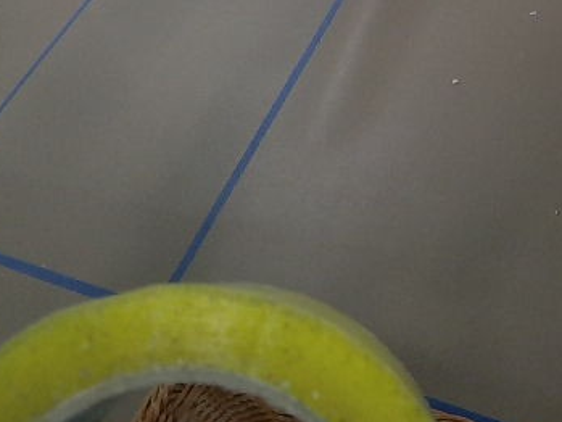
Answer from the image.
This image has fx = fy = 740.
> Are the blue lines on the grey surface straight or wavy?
Straight
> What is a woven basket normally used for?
Holding or carrying things
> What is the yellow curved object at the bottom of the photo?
It looks like a roll of yellow tape.
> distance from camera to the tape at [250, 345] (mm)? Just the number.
135
